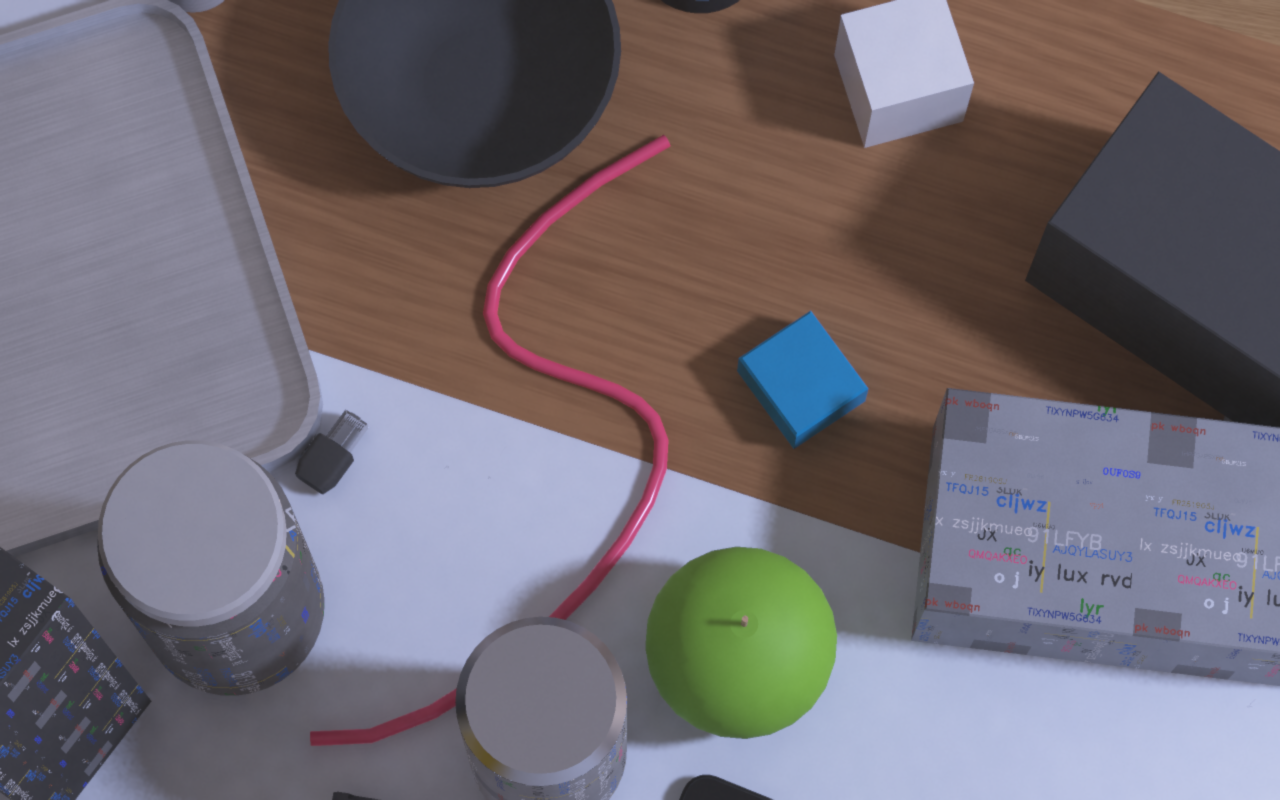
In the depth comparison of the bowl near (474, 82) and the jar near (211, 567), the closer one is the jar.
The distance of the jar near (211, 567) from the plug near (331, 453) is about 0.16 m.
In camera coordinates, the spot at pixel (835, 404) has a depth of 1.34 m.
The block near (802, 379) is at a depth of 1.35 m.
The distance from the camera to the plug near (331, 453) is 1.35 m.
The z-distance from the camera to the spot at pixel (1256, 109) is 1.41 m.
